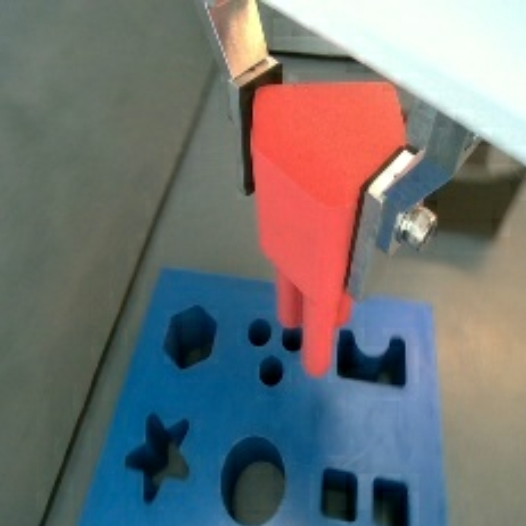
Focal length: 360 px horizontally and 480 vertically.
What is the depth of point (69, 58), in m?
0.336
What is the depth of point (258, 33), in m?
0.138
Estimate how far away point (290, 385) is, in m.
0.263
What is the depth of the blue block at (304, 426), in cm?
25.5
